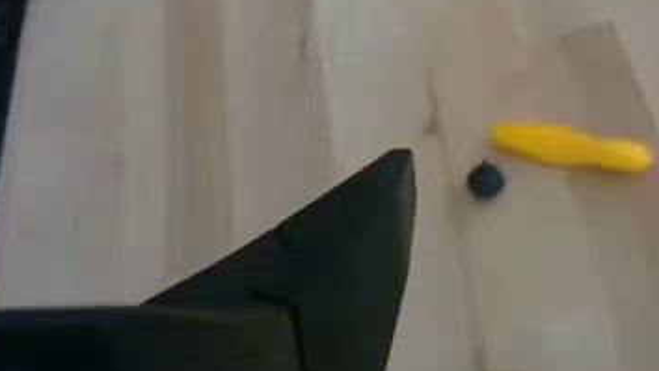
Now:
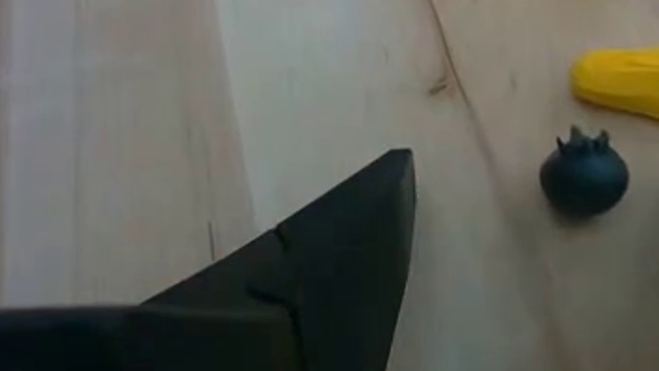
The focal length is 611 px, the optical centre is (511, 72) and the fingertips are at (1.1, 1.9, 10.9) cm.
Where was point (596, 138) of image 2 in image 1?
[495, 165]
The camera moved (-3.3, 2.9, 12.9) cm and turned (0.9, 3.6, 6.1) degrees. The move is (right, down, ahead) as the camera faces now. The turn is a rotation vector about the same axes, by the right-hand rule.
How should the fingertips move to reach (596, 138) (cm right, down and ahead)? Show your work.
Match in image 1: (495, 165)
Lens distortion: small
With the camera's turn undone = (495, 165) rotated by (-0.9, -3.6, -6.1) degrees = (467, 178)
Shift in x = 467 - 596 = -129 px
Pixels from centre = 467 - 511 = -44 px
Depth = (focal length * move right - pixels from centre * move ahead) / shift = (611 * (-3.3) - (-44) * 12.9) / (-129) = (-2016.3 - (-567.6)) / (-129) = -1448.7 / (-129) = 11.2 cm
Right of the camera = (x - centre x) * depth / focal length = (596 - 511) * 11.2 / 611 = 1.6 cm
Down from the camera = (y - centre y) * depth / focal length = (138 - 72) * 11.2 / 611 = 1.2 cm
From the fingertips = (right, down, depth) - fingertips = (1.6, 1.2, 11.2) - (1.1, 1.9, 10.9) = (0.5, -0.7, 0.3) cm
Would closing now pinch that exact spot? yes
